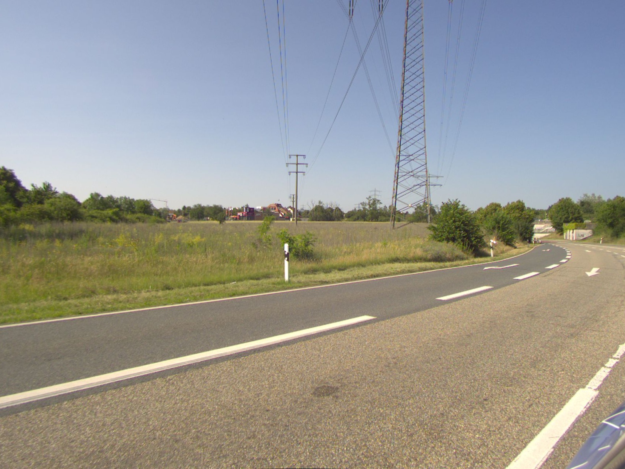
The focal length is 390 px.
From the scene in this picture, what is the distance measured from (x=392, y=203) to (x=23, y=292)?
59.7 metres

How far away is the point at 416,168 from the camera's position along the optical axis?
63647mm

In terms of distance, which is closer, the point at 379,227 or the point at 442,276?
the point at 442,276

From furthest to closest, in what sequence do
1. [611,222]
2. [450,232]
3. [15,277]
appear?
[611,222] → [450,232] → [15,277]

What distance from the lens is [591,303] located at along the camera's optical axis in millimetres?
8554

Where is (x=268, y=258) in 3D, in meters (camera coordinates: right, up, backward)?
(-1.85, -0.97, -16.06)

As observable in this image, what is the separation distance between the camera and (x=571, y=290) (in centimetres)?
1040

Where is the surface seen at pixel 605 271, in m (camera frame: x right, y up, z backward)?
(11.98, -1.42, -16.17)

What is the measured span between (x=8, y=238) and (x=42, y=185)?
40.3 metres

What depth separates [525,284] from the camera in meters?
11.6

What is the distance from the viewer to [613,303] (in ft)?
27.5

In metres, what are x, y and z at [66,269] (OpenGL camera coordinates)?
(-7.24, -0.98, -11.24)

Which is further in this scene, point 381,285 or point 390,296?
point 381,285

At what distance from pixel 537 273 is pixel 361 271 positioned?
6.69 m

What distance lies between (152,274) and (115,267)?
185 cm

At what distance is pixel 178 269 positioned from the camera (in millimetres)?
12981

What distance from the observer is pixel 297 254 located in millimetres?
17105

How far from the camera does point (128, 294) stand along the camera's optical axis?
9039mm

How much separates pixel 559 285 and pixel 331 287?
670 centimetres

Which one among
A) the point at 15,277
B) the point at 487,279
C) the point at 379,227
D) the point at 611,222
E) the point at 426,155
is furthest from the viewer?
the point at 611,222

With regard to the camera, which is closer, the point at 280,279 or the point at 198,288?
the point at 198,288

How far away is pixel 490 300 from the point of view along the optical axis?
8662 millimetres

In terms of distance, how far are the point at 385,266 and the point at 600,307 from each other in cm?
866
